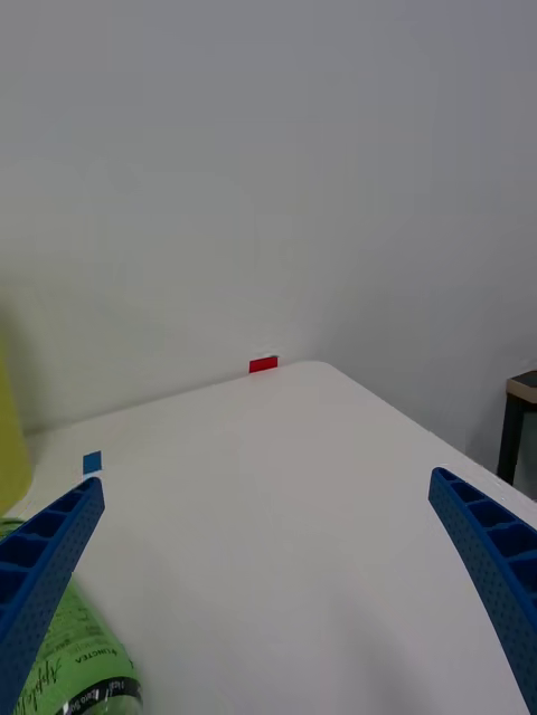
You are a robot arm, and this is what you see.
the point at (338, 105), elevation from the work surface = 13.0 in
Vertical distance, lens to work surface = 10.6 in
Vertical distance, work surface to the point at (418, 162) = 10.1 in
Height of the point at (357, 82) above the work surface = 14.0 in
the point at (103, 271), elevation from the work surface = 7.0 in
